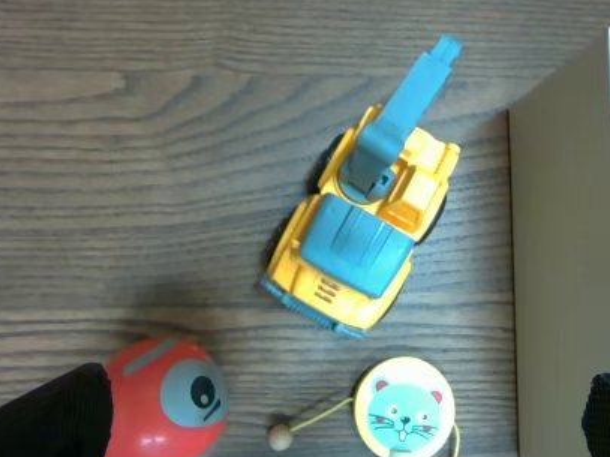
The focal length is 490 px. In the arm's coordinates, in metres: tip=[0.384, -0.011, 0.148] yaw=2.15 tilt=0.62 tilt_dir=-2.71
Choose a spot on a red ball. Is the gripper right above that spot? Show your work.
Red ball: at (171, 403)
Going straight down, the gripper lands at: (314, 329)
Error right in the picture ≈ -0.057 m
Error up in the picture ≈ -0.025 m
Picture right, in the arm's axes = (cos(yaw), sin(yaw)) = (cos(2.15), sin(2.15)) = (-0.547, 0.837)
Picture up, in the arm's axes = (-sin(yaw), cos(yaw)) = (-0.837, -0.547)
Move = error right × picture right + error up × picture up = -0.057 × (-0.547, 0.837) + (-0.025) × (-0.837, -0.547) = (0.052, -0.034) m
Target = tip + move = (0.384, -0.011) + (0.052, -0.034) = (0.436, -0.045) m
Length of the move = √(0.052² + (-0.034)²) = 0.062 m
Lined up (within 0.02 m)? 0.062 ≥ 0.02, so no
